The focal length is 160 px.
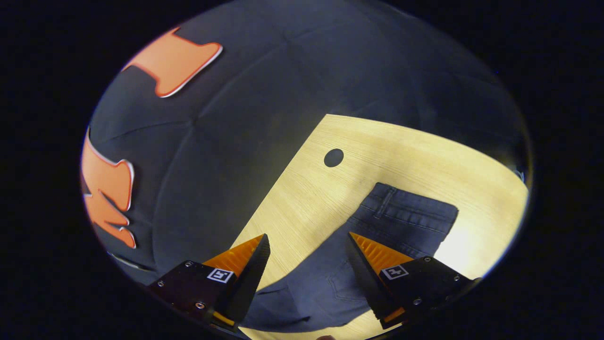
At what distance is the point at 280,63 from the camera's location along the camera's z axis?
27.0 centimetres

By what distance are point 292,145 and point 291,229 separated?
0.864ft

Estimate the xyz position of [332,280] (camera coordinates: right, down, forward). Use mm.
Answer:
(53, 221, 205)

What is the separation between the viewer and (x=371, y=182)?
275 millimetres

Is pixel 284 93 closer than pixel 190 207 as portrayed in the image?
No

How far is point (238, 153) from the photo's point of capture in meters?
0.322

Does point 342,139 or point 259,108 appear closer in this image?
point 259,108

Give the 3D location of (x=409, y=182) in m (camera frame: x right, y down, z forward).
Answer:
(0.191, 0.017, 0.222)

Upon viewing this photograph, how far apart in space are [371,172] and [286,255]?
0.285 m

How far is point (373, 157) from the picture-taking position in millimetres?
299

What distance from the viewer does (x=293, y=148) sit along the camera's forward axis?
1.443 feet

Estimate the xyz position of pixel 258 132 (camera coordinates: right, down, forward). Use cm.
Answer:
(-10.6, -11.1, 33.6)

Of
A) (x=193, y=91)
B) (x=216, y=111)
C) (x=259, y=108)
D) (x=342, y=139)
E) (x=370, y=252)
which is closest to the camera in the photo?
(x=370, y=252)

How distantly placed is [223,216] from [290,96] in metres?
0.409

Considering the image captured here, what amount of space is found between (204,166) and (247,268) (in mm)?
278

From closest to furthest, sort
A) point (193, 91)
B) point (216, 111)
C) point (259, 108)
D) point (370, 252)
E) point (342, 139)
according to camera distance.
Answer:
1. point (370, 252)
2. point (193, 91)
3. point (216, 111)
4. point (259, 108)
5. point (342, 139)

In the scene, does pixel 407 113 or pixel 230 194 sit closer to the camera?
pixel 230 194

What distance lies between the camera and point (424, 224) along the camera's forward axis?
0.536ft

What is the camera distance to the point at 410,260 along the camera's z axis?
6.8 centimetres

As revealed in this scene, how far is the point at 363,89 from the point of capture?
1.328ft

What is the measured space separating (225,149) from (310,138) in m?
0.264

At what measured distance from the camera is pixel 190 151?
23.9 cm

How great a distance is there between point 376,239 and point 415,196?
104 mm
